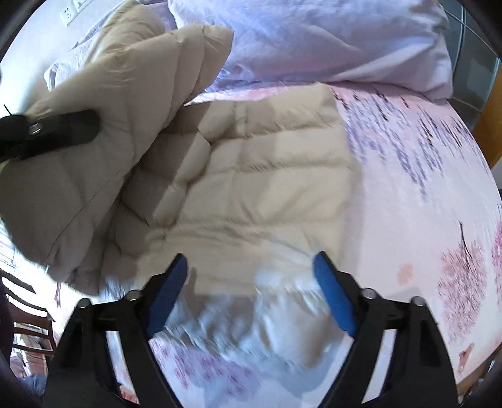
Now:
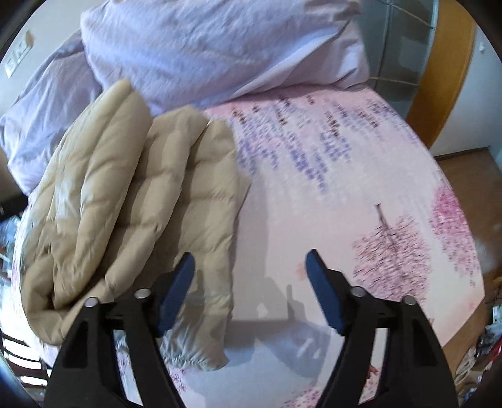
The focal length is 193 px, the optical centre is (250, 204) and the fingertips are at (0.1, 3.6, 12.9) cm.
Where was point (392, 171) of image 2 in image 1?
[472, 194]
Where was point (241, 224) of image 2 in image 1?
[353, 213]
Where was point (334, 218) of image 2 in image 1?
[431, 227]
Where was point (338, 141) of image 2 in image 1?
[433, 151]
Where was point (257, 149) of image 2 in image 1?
[365, 139]
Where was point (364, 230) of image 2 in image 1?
[450, 245]
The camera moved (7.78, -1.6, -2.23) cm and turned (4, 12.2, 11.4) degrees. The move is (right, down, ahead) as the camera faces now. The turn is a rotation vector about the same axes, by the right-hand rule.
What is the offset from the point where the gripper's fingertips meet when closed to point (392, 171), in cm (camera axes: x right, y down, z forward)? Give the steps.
In image 1: (472, 194)
Lens distortion: too large to triangulate
Depth ≈ 23.5 cm
Right of the camera ≈ 21.8 cm
Down from the camera ≈ -5.1 cm
Offset = (right, down, depth) - fingertips = (21.8, -5.1, 23.5) - (0.1, 3.6, 12.9) = (21.7, -8.7, 10.6) cm
Is that point where the fingertips would close? no
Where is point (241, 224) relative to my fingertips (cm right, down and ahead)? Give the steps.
In image 1: (353, 213)
Lens distortion: too large to triangulate
Depth ≈ 22.0 cm
Right of the camera = (x - centre x) * depth / focal length = (241 - 250) * 22.0 / 193 = -1.0 cm
Down from the camera = (y - centre y) * depth / focal length = (224 - 204) * 22.0 / 193 = 2.3 cm
Offset = (right, down, depth) - fingertips = (-1.0, 2.3, 22.0) - (0.1, 3.6, 12.9) = (-1.1, -1.3, 9.1) cm
Is that point where the fingertips would close? no
